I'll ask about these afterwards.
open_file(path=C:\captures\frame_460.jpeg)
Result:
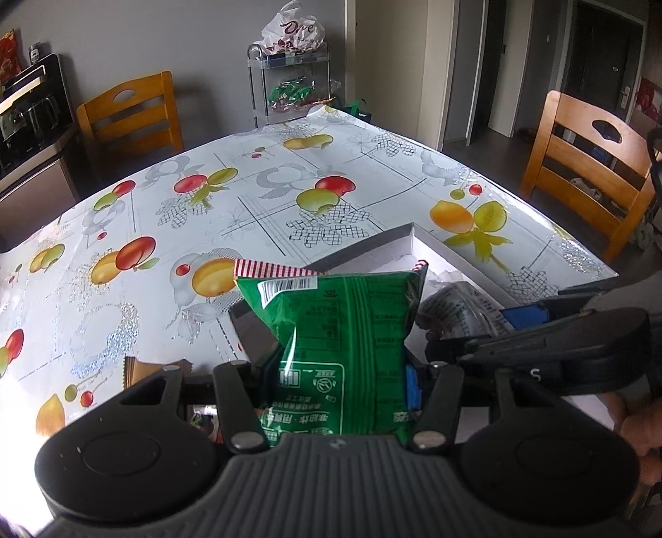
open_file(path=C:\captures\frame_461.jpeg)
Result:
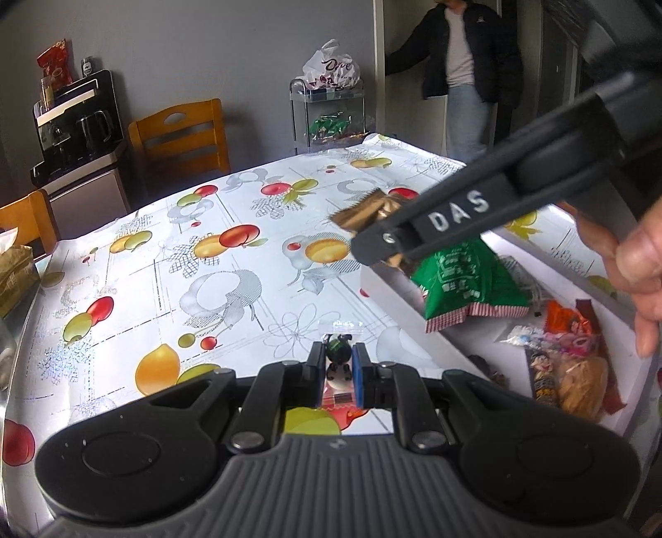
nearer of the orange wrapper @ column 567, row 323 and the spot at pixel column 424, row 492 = The spot at pixel column 424, row 492.
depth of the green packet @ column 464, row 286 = 9 inches.
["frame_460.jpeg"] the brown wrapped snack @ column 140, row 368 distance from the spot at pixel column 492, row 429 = 9 inches.
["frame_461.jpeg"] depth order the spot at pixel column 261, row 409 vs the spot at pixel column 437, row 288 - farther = The spot at pixel column 437, row 288.
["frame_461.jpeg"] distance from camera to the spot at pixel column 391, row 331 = 11 inches.
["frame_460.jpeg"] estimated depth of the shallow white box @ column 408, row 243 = 12 inches.
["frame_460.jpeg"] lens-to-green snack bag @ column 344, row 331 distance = 5 inches.
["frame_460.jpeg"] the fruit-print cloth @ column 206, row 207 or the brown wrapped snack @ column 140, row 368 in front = The brown wrapped snack.
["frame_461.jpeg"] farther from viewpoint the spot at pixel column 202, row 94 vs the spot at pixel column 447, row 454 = The spot at pixel column 202, row 94.
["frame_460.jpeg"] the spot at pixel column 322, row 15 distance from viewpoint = 43 inches.
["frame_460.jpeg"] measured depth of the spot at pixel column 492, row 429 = 2 inches.
